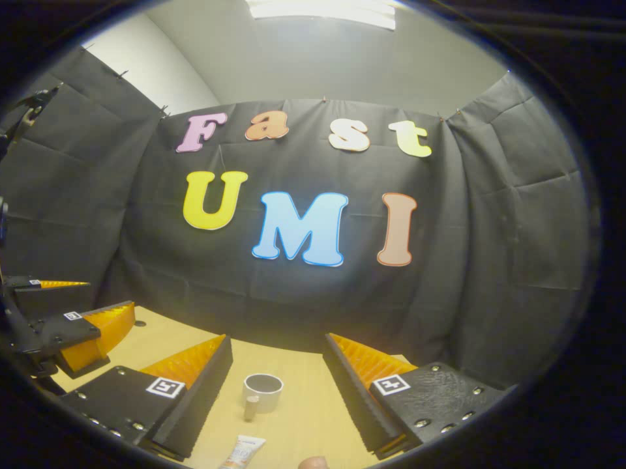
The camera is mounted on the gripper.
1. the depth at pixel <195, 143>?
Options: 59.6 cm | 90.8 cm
90.8 cm
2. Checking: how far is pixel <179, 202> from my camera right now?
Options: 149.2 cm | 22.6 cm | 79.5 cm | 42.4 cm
79.5 cm
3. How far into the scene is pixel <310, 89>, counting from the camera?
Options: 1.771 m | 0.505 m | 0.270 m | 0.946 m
1.771 m
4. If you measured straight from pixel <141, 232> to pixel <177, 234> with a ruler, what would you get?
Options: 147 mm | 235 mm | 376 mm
235 mm
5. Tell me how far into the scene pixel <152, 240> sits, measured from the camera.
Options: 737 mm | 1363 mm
737 mm
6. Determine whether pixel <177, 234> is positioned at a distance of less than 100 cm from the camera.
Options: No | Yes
Yes
